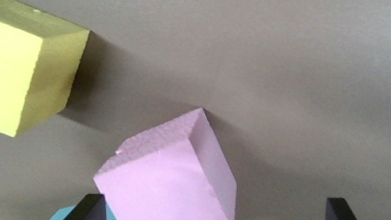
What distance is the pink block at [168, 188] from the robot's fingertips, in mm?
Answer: Approximately 50 millimeters
